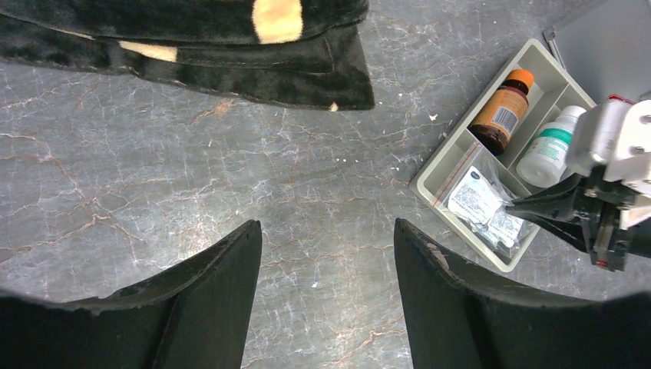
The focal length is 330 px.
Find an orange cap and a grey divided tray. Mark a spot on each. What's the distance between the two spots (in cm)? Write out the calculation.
Orange cap: at (520, 74), depth ~ 36.7 cm
Grey divided tray: at (556, 92), depth ~ 39.5 cm
Difference in the image plane ~ 6.1 cm
Depth difference = 39.5 - 36.7 = 2.8 cm
Straight-line distance = sqrt(difference in the image plane**2 + depth difference**2) = sqrt(6.1**2 + 2.8**2) = 6.7 cm
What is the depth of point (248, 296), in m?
0.123
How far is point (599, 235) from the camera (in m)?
0.222
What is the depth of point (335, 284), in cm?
34.1
